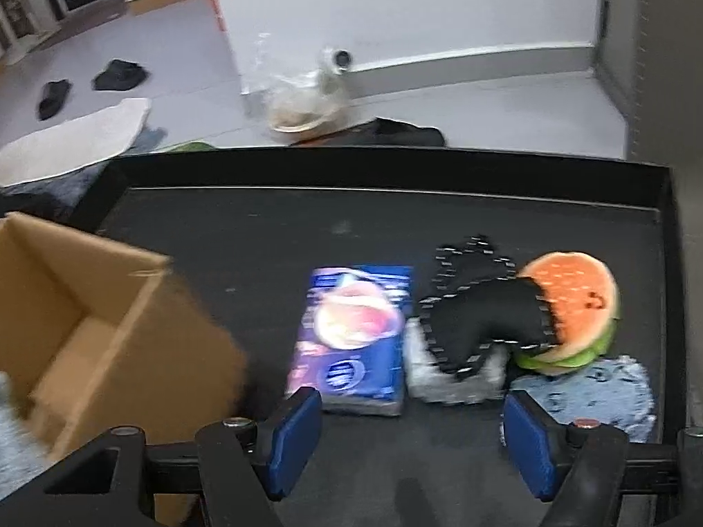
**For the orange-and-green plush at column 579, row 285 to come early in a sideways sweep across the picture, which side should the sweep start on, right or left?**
right

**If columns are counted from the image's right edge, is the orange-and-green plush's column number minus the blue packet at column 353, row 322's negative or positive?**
negative

